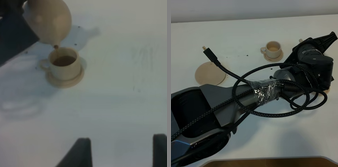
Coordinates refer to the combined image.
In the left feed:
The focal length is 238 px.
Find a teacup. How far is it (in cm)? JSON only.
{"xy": [63, 65], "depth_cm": 44.1}
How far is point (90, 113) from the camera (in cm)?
40.7
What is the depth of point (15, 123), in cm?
39.7
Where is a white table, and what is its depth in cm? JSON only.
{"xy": [162, 70], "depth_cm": 46.7}
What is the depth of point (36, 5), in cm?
36.3
